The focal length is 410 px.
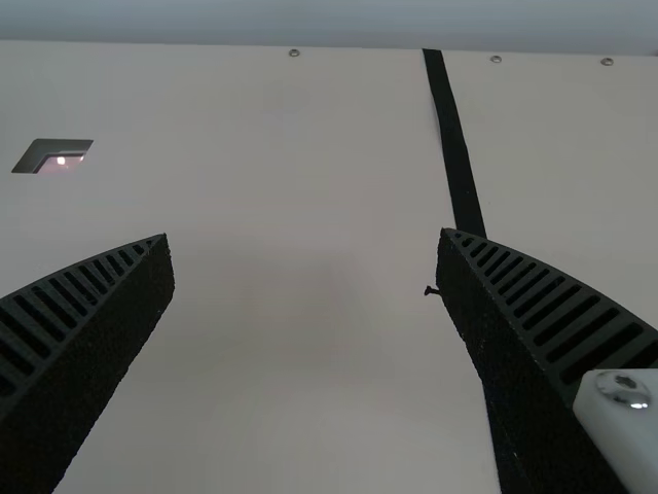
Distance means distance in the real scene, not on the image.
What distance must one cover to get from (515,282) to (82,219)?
36.5 cm

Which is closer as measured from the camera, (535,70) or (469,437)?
(469,437)

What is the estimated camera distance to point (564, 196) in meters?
0.365

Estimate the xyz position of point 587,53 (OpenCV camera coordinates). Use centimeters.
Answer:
(35.1, -26.4, 54.5)

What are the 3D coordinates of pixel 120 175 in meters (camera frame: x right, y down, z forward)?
(-0.198, -0.067, 0.380)

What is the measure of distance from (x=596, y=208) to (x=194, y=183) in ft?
1.196

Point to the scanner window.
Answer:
(57, 156)

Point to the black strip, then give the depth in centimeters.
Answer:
(459, 154), 39.7 centimeters

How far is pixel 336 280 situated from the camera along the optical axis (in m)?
0.312

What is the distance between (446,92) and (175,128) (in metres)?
0.303

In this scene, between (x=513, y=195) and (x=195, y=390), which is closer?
(x=195, y=390)

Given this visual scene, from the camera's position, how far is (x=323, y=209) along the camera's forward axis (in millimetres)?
355

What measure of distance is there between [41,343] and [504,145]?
421mm

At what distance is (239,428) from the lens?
248mm

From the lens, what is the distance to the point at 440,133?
41.7 cm

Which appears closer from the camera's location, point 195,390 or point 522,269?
point 522,269

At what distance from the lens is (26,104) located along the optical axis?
44.6 cm

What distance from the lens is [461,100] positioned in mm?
451

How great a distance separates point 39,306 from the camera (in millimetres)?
81
